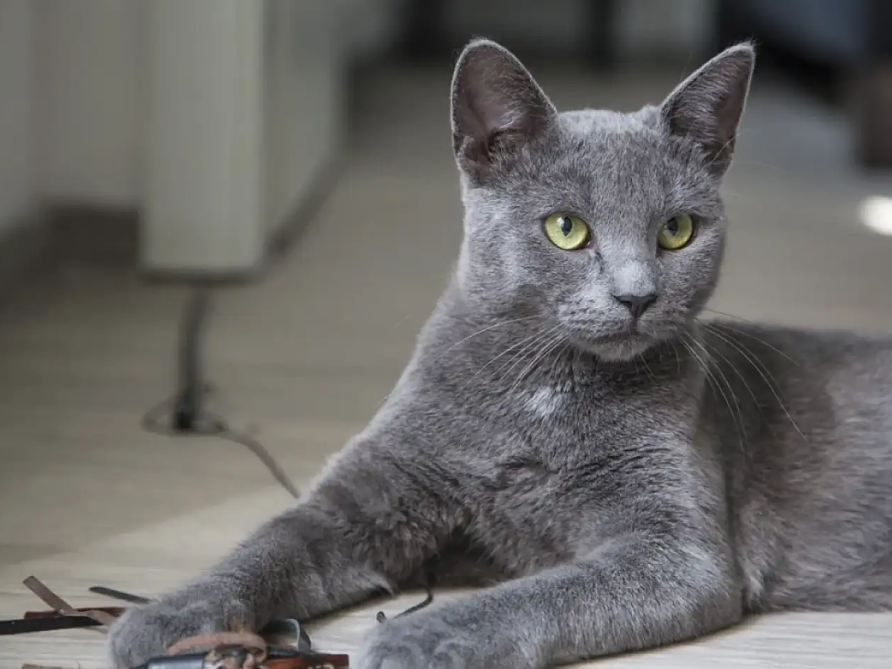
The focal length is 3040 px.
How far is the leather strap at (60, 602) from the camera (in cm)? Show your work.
Edge pixels: (22, 582), (109, 625)
Actual size ≈ 3.2 cm
Apparent size = √((109 - 22)² + (625 - 582)²) = 97 px
Distance from the camera = focal length · actual size / apparent size = 3040 · 3.2 / 97 = 100.3 cm
